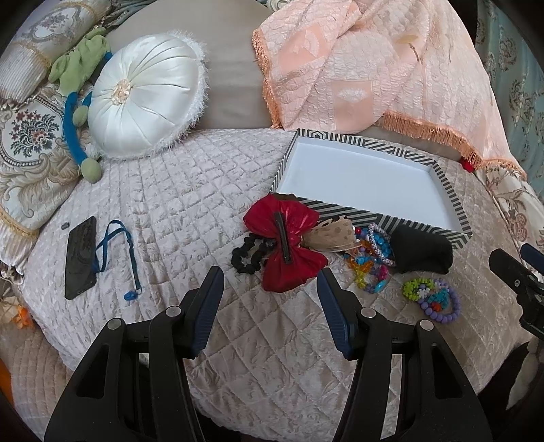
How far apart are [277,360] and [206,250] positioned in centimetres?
15.6

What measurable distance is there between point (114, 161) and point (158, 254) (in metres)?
0.395

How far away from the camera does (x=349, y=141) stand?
40.0cm

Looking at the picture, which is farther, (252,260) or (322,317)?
(252,260)

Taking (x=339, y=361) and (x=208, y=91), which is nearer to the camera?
(x=339, y=361)

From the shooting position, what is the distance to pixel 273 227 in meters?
0.218

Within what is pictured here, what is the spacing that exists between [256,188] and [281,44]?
39.3cm

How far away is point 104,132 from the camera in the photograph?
0.381 metres

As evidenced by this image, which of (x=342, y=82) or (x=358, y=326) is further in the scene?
(x=342, y=82)

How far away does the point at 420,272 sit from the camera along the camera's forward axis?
218 millimetres

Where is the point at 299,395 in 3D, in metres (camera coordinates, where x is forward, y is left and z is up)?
(0.147, -0.028, -0.164)

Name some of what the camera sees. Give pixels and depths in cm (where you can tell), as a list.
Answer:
- red bow (284, 244): 20.4 cm
- black scrunchie (247, 258): 24.1 cm
- phone (80, 256)

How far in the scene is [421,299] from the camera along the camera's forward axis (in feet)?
0.603

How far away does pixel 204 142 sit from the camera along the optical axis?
46.7cm

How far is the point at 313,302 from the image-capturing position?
205 millimetres

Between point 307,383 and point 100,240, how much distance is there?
14.33 inches

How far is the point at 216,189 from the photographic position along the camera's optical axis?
343 millimetres

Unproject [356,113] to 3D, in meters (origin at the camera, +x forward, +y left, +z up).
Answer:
(0.435, -0.214, 0.269)
